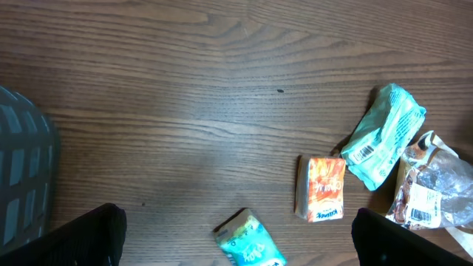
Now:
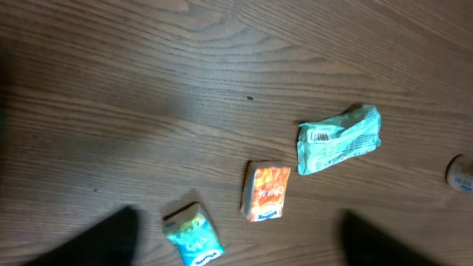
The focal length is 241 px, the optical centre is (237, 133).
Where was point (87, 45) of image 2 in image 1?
[125, 64]
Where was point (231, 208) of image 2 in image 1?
[284, 212]
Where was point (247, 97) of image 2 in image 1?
[278, 91]
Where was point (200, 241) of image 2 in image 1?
[258, 248]
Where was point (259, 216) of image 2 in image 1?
[318, 215]
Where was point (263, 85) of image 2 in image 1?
[290, 76]
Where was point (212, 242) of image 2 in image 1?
[271, 250]
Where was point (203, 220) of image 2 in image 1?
[257, 223]
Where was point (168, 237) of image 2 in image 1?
[223, 246]
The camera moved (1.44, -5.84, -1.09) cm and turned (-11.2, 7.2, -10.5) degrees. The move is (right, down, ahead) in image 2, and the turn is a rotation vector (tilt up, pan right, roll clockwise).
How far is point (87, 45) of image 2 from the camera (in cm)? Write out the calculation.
Same point in image 1: (125, 64)
Lens distortion: small
Without the rotation = (125, 64) rotated by (11.2, -7.2, 10.5) degrees = (95, -24)
Parallax in y = -24 − 45 = -69 px
Pixels from centre = -24 − 133 = -157 px
Depth = (focal length × move down − pixels from centre × move ahead) ÷ parallax = (241 × (-5.84) − (-157) × (-1.09)) ÷ (-69) = (-1407.44 − 171.13) ÷ (-69) = -1578.57 ÷ (-69) = 22.9 cm
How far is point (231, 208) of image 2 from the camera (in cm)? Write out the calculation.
Same point in image 1: (284, 212)
Lens distortion: small
Without the rotation = (284, 212) rotated by (11.2, -7.2, 10.5) degrees = (242, 166)
Parallax in y = 166 − 208 = -42 px
Pixels from centre = 166 − 133 = 33 px
Depth = (focal length × move down − pixels from centre × move ahead) ÷ parallax = (241 × (-5.84) − 33 × (-1.09)) ÷ (-42) = (-1407.44 − (-35.97)) ÷ (-42) = -1371.47 ÷ (-42) = 32.7 cm
